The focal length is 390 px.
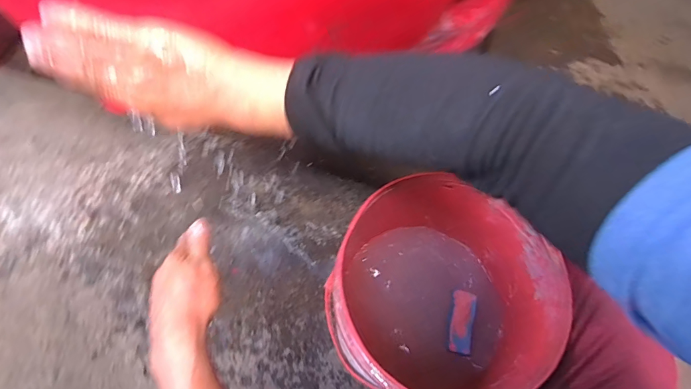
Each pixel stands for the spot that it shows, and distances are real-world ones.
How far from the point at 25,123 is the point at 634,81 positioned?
1712 mm

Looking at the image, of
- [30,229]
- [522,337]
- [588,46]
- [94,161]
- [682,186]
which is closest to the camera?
[682,186]

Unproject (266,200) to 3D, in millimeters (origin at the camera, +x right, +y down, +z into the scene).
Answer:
(-182, 15, 910)

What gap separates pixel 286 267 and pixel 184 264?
0.469 meters

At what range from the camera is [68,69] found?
32.9cm

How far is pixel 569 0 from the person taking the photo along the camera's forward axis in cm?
126.8

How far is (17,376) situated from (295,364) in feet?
1.636

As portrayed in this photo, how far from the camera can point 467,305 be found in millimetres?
672

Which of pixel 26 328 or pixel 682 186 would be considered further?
pixel 26 328

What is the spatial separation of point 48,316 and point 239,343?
0.370 m

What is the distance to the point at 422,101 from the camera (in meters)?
0.240

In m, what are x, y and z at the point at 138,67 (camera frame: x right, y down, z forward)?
(-0.162, -0.100, 0.308)

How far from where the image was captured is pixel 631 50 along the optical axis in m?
1.261

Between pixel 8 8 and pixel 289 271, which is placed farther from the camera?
pixel 289 271

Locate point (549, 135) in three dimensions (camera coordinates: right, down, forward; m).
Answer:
(0.108, -0.031, 0.209)

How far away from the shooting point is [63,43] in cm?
31.2

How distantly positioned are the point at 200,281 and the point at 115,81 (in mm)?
194

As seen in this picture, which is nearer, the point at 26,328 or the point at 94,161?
the point at 26,328

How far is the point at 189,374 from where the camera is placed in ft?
1.103

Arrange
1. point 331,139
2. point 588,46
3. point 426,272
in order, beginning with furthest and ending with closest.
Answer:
point 588,46, point 426,272, point 331,139

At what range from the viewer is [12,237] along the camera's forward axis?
0.832 m

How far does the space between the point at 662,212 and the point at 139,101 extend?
0.361 metres

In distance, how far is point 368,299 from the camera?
66.9 centimetres
